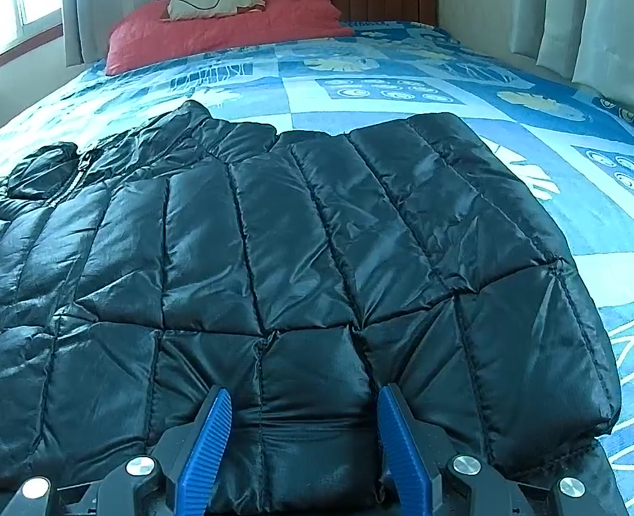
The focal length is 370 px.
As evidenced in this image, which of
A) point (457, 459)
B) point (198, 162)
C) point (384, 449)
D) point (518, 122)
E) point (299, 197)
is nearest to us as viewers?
point (457, 459)

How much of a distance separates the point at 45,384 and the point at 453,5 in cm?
152.9

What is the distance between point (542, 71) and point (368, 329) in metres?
0.834

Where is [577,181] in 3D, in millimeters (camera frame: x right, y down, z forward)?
(213, -71, 246)

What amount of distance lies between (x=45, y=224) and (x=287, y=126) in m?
0.206

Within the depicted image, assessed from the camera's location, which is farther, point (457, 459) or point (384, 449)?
point (384, 449)

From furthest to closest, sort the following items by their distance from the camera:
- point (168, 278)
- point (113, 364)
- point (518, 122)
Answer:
point (518, 122), point (168, 278), point (113, 364)

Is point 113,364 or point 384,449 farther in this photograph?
point 113,364

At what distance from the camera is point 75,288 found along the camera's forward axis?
14.0 centimetres

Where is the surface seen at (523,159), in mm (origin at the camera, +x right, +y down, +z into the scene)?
(172, -88, 269)

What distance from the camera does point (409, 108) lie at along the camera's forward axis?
1.119ft

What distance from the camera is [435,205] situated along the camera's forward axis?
159 millimetres

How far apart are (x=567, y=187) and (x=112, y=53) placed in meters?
1.339

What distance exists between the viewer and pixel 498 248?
130 mm

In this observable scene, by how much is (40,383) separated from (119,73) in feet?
3.850

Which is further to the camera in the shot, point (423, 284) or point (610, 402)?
point (423, 284)

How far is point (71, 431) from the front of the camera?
0.304 feet

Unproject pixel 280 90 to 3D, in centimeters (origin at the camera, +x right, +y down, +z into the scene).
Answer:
(-4.2, -20.2, 41.3)

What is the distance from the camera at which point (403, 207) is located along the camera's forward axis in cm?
16.4

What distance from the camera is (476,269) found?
12.8 centimetres

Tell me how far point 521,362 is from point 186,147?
0.253 metres

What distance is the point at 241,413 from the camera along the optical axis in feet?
0.343

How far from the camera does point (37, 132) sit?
0.488 m
